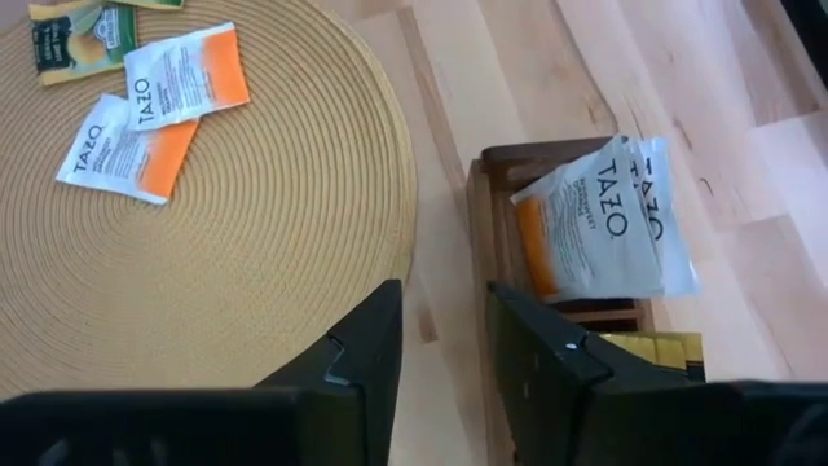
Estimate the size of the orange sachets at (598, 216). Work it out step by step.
Real span ≈ 6.6 cm
Edge pixels: (585, 155), (617, 297)
Span in pixels = sqrt((617 - 585)^2 + (297 - 155)^2) = 146 px
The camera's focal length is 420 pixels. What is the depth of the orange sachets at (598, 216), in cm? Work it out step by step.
Distance = focal length * real span / span in pixels = 420 * 6.6 / 146 = 19.0 cm
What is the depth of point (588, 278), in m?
0.196
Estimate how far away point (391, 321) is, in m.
0.081
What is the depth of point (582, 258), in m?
0.197
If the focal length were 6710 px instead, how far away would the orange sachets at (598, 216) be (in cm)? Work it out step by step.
Distance = focal length * real span / span in pixels = 6710 * 6.6 / 146 = 303.3 cm
